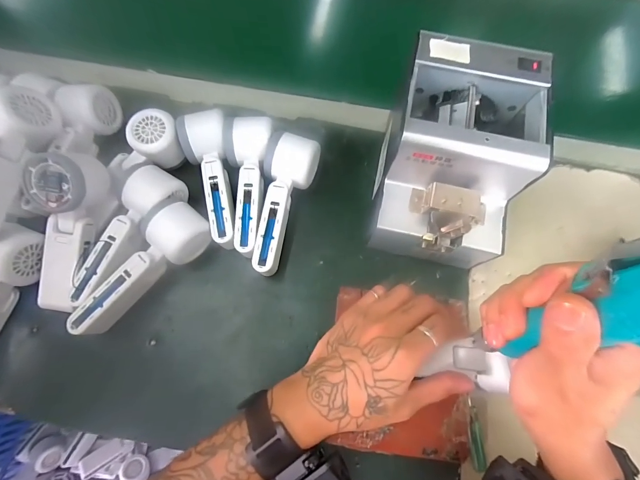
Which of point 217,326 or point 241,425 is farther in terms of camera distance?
point 217,326

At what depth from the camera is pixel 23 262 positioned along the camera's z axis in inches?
13.09

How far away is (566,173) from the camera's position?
411 millimetres

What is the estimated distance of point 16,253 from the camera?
1.064 feet

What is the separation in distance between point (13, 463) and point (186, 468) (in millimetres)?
733

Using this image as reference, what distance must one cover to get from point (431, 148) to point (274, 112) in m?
0.240

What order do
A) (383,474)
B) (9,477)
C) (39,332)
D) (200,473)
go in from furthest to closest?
(9,477), (39,332), (383,474), (200,473)

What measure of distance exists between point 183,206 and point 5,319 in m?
0.219

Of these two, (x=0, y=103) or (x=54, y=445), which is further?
(x=54, y=445)

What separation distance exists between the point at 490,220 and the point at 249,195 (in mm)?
251

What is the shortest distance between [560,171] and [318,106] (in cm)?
31.8

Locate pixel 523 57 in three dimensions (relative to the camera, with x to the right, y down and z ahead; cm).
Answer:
(18.3, -16.4, 29.5)

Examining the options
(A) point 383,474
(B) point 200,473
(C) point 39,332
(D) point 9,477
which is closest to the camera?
(B) point 200,473

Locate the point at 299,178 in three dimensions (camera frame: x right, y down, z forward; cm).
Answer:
(-2.3, -7.0, 37.5)

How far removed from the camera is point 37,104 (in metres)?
0.355

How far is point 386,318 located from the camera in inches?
11.04

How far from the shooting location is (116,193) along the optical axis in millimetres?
363

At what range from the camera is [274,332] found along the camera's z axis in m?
0.364

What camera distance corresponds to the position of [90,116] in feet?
1.255

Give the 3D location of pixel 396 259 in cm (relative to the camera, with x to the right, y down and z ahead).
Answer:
(8.8, 2.2, 38.2)

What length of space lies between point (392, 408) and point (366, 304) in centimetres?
8.7

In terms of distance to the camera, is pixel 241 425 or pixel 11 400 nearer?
pixel 241 425

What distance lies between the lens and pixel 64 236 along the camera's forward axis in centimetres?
34.2
